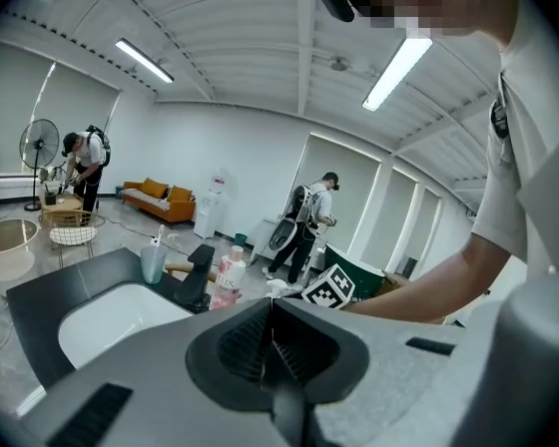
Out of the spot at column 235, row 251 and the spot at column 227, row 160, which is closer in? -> The spot at column 235, row 251 sits closer.
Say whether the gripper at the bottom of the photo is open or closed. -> The gripper looks closed, with its jaw tips together.
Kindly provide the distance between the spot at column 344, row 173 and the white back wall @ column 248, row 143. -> About 1.95 metres apart.
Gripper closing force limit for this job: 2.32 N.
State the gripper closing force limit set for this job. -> 2.32 N
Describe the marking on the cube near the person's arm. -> A black and white square-block marker pattern
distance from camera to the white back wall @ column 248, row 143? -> Looks like 2.67 metres.
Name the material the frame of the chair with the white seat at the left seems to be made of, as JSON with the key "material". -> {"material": "metal"}
